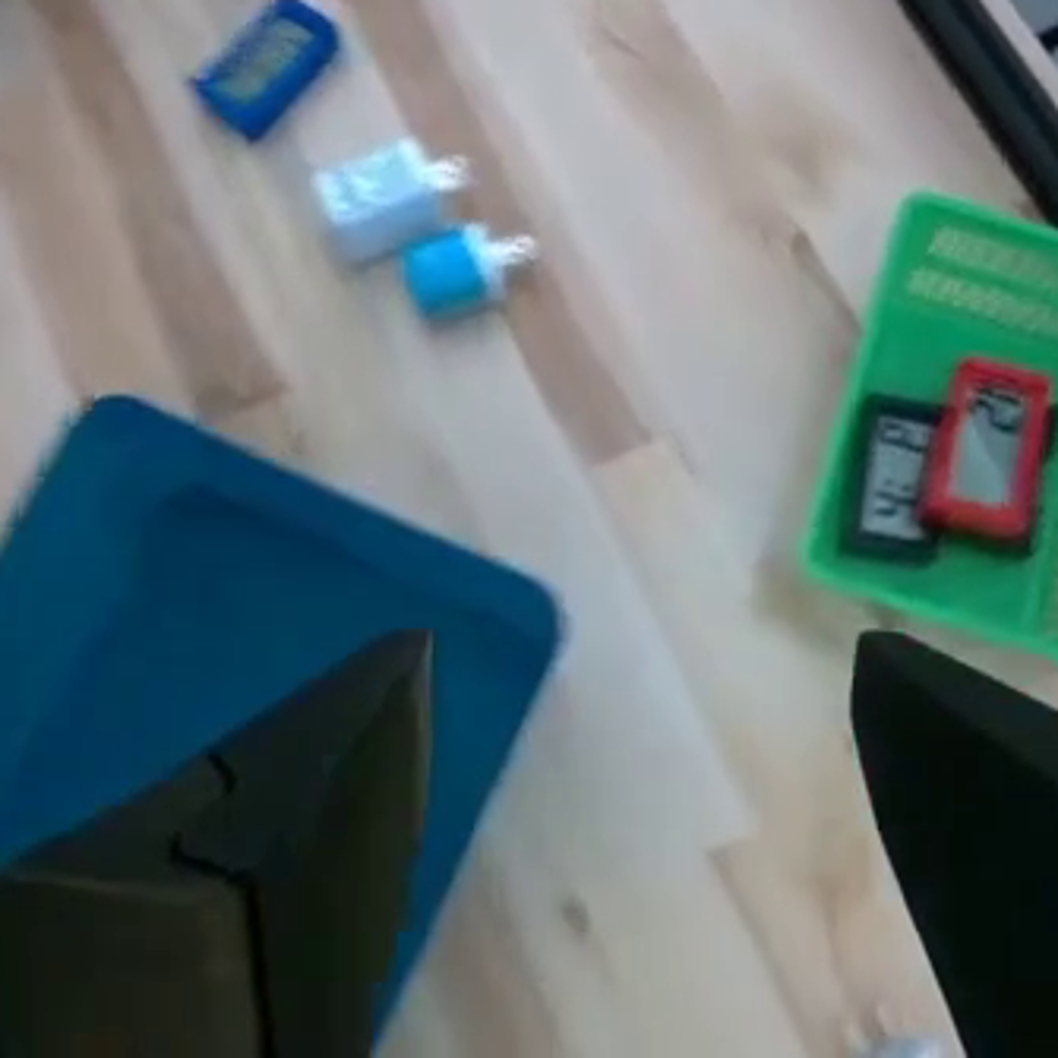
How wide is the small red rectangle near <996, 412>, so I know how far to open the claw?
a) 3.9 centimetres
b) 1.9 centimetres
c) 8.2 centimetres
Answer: a)
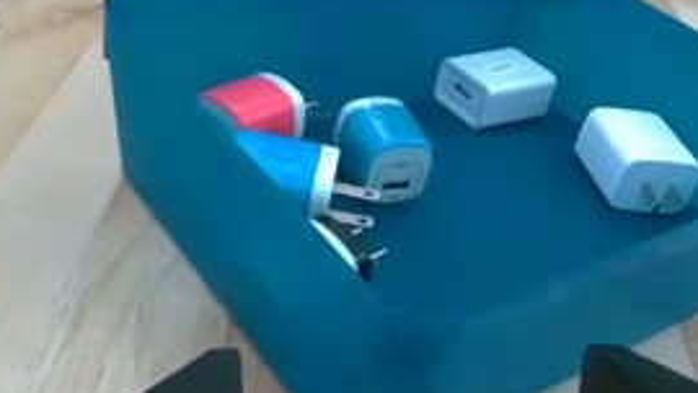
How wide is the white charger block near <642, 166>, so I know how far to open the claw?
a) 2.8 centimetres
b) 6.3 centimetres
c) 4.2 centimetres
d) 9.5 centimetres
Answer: c)
